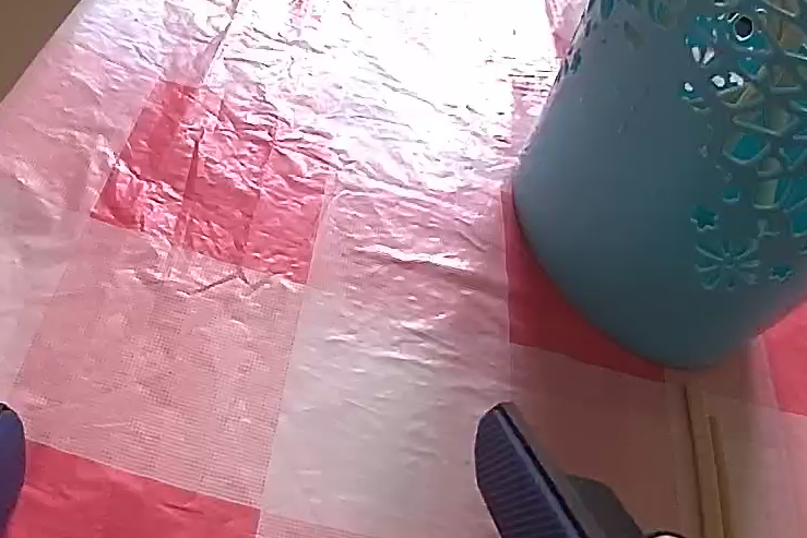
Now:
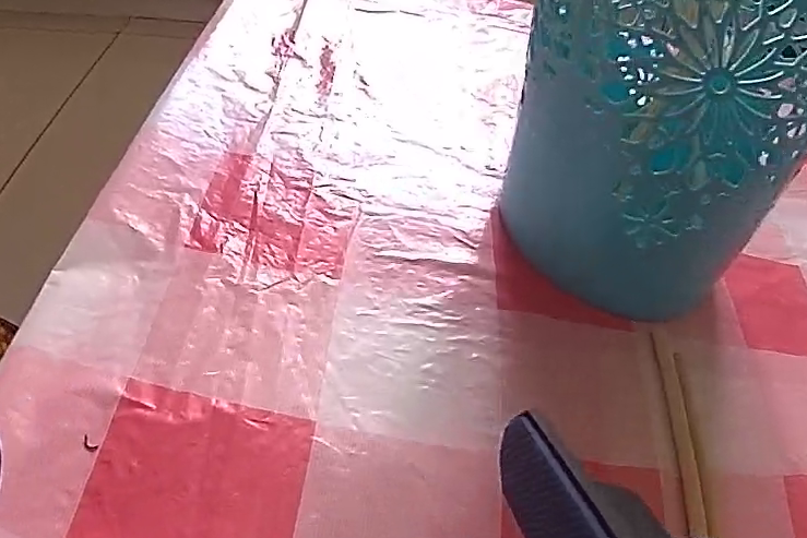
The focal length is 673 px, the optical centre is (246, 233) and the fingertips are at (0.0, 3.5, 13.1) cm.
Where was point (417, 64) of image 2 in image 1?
out of view
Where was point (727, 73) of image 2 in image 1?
out of view
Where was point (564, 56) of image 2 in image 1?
[660, 21]
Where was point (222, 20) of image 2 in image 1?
out of view
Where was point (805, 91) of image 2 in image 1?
out of view
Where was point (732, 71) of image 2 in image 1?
out of view
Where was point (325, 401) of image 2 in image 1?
[274, 476]
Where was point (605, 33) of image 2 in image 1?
[737, 5]
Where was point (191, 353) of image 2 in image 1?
[85, 388]
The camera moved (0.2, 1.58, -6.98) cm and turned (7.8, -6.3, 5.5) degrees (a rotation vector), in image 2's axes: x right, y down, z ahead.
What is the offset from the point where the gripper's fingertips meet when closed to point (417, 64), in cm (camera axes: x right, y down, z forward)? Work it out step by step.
In image 1: out of view, so can't triangulate
Depth ≈ 33.5 cm
Right of the camera ≈ 8.9 cm
Down from the camera ≈ -8.8 cm
Offset = (right, down, depth) - fingertips = (8.9, -8.8, 33.5) - (0.0, 3.5, 13.1) = (8.9, -12.3, 20.4) cm
Would closing now pinch that exact spot? no
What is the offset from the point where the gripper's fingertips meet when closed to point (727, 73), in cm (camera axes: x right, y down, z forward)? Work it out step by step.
In image 1: out of view, so can't triangulate
Depth ≈ 14.3 cm
Right of the camera ≈ 12.9 cm
Down from the camera ≈ -4.3 cm
Offset = (right, down, depth) - fingertips = (12.9, -4.3, 14.3) - (0.0, 3.5, 13.1) = (12.9, -7.8, 1.2) cm
Would closing now pinch that exact spot? no
